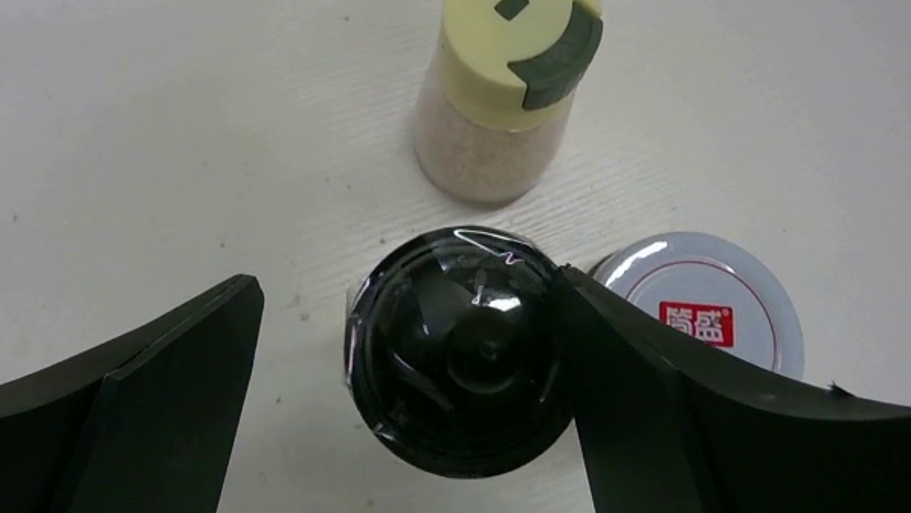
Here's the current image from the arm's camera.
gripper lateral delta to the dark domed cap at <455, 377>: right by 1.2cm
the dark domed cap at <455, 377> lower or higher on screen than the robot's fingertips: lower
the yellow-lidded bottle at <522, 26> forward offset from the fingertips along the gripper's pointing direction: 6.8cm
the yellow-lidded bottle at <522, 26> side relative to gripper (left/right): right
